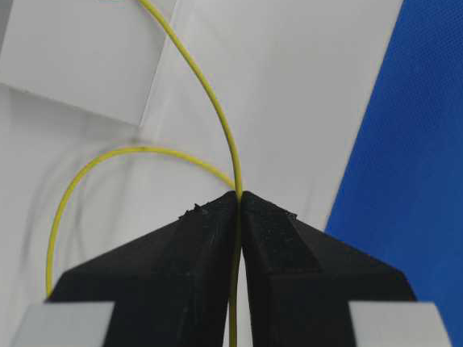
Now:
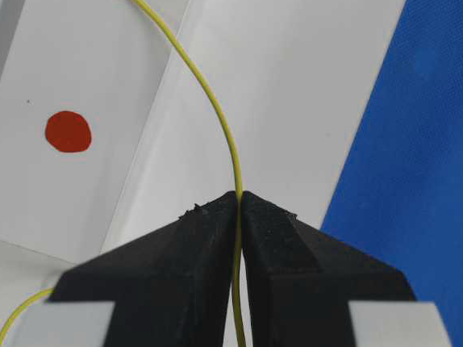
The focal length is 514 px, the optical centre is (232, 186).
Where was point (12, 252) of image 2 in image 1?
[68, 114]
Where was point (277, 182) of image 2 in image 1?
[327, 41]
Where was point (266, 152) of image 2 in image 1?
[315, 10]
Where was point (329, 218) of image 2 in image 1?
[381, 80]
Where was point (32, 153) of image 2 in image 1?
[84, 8]
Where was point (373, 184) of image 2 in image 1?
[424, 45]
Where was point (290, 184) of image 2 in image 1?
[341, 42]
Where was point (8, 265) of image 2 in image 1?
[64, 127]
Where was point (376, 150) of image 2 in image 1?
[426, 10]
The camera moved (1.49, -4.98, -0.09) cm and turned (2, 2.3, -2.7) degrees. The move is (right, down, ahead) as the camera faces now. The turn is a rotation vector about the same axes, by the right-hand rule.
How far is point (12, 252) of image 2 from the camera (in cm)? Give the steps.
Same point in image 1: (68, 114)
Lens distortion: small
Corrected for the turn = (68, 114) rotated by (-2, -2.3, 2.7) degrees = (49, 123)
Shift in y = 123 - 252 = -129 px
Pixels from centre = 123 - 186 = -63 px
Depth = (focal length · move down - pixels from centre · move ahead) / shift = (514 · (-4.98) - (-63) · (-0.09)) / (-129) = (-2559.72 - 5.67) / (-129) = -2565.39 / (-129) = 19.9 cm
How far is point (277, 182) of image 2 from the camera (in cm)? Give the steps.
Same point in image 1: (327, 41)
Lens distortion: small
Corrected for the turn = (327, 41) rotated by (-2, -2.3, 2.7) degrees = (311, 65)
Shift in y = 65 - 182 = -117 px
Pixels from centre = 65 - 186 = -121 px
Depth = (focal length · move down - pixels from centre · move ahead) / shift = (514 · (-4.98) - (-121) · (-0.09)) / (-117) = (-2559.72 - 10.89) / (-117) = -2570.61 / (-117) = 22.0 cm
